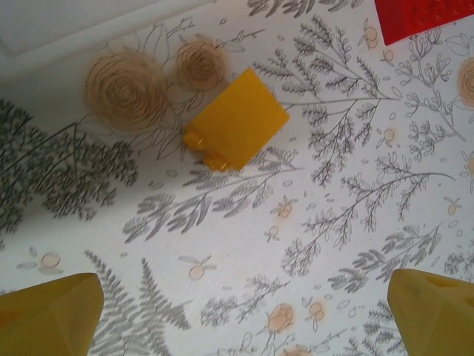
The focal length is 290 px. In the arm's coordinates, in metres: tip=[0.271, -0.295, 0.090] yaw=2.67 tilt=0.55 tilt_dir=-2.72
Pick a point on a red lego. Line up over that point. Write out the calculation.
Red lego: at (404, 18)
Where the gripper would land: (197, 235)
Gap right in the image: about 0.130 m
Gap up in the image: about 0.129 m
Image right, in the arm's axes = (cos(yaw), sin(yaw)) = (cos(2.67), sin(2.67)) = (-0.891, 0.454)
Image up, in the arm's axes = (-sin(yaw), cos(yaw)) = (-0.454, -0.891)
Move = gap right * image right + gap up * image up = 0.130 * (-0.891, 0.454) + 0.129 * (-0.454, -0.891) = (-0.174, -0.056) m
Target = tip + move = (0.271, -0.295) + (-0.174, -0.056) = (0.097, -0.351) m
Length of the move = sqrt((-0.174)^2 + (-0.056)^2) = 0.183 m
Lined up already (within 0.02 m)? 0.183 >= 0.02, so no
